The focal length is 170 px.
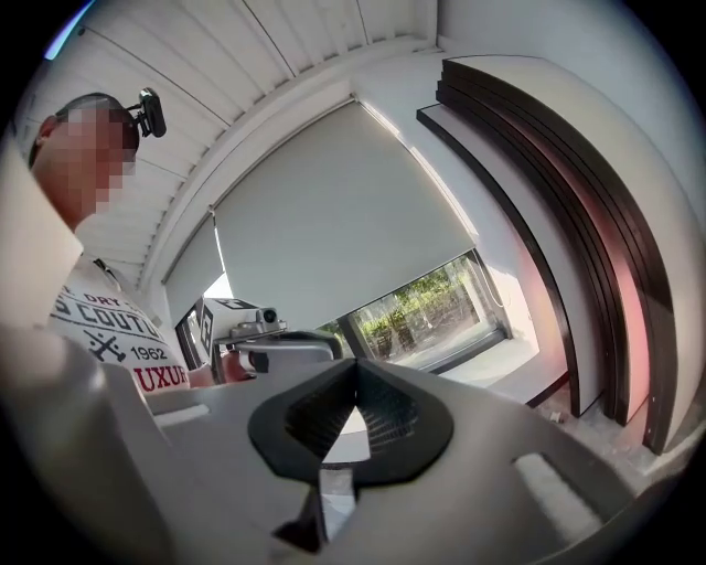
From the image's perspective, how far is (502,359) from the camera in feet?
2.16

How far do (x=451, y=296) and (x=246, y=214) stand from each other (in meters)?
1.70

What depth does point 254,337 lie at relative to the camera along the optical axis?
14.7cm

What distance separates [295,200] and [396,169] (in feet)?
2.34

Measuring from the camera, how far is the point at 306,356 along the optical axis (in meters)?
0.12

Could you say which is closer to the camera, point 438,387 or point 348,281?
point 438,387

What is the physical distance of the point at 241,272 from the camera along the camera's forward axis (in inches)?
46.62

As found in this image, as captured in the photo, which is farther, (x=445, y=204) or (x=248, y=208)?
(x=248, y=208)

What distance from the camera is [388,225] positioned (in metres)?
0.94

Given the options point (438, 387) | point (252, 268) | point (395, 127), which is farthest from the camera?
point (252, 268)

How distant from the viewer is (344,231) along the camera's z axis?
995 mm

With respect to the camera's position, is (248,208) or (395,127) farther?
(248,208)

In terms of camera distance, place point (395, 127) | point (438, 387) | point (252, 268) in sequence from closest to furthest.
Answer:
point (438, 387)
point (395, 127)
point (252, 268)

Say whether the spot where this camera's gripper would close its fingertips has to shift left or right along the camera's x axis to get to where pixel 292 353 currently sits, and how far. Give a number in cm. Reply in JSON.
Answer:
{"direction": "left", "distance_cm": 4.6}

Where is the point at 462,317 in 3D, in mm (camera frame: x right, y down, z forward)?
(723, 273, 1038)

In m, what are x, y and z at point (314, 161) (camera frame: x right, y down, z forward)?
(-0.320, -0.844, 1.039)

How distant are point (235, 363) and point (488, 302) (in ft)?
4.02

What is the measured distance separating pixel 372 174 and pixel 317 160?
44.0 centimetres

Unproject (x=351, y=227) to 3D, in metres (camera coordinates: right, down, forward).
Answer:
(-0.048, -0.307, 0.987)

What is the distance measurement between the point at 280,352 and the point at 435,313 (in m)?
1.13

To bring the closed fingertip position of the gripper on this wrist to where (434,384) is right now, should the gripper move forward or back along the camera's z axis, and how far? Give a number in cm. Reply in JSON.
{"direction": "back", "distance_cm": 3.6}

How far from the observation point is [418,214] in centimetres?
90.5

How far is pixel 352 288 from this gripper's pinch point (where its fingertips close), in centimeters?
88.7

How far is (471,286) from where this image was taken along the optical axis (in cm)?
101.9

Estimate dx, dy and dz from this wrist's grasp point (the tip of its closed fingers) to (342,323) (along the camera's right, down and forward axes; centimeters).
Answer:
(-9.4, 22.4, 87.8)

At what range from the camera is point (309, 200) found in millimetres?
1043

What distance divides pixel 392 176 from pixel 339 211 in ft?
1.31
